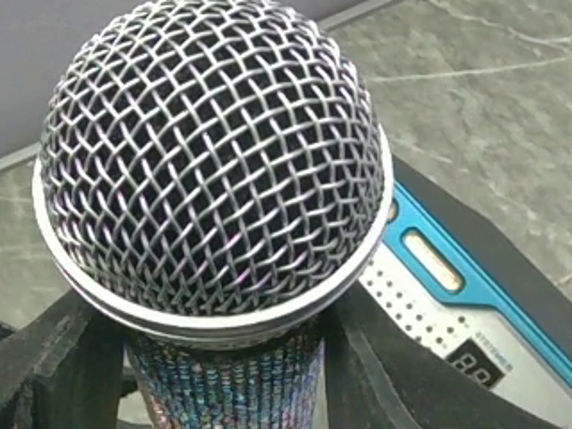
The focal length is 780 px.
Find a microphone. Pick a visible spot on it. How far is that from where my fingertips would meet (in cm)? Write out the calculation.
Where the fingertips would meet: pixel (223, 283), depth: about 14.9 cm
Microphone: pixel (215, 161), depth: about 10.1 cm
Ahead = object depth - fingertip depth = 10.1 - 14.9 = -4.8 cm
Right of the fingertips: about 0.1 cm
Down from the fingertips: about -2.2 cm
Distance = sqrt(ahead^2 + right^2 + down^2) = sqrt((-4.8)^2 + 0.1^2 + (-2.2)^2) = 5.3 cm
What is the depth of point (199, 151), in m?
0.101
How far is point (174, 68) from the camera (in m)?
0.104
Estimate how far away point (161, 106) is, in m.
0.103
